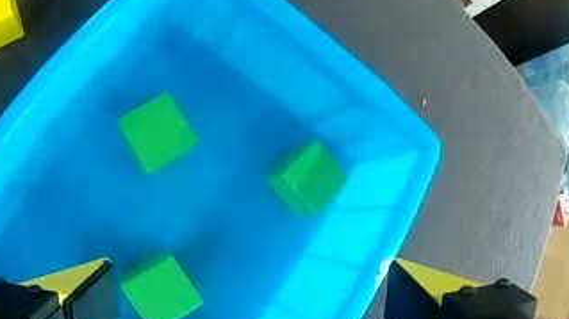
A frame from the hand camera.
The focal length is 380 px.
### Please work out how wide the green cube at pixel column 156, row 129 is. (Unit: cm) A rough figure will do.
3

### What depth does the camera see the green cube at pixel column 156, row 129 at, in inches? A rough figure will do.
7

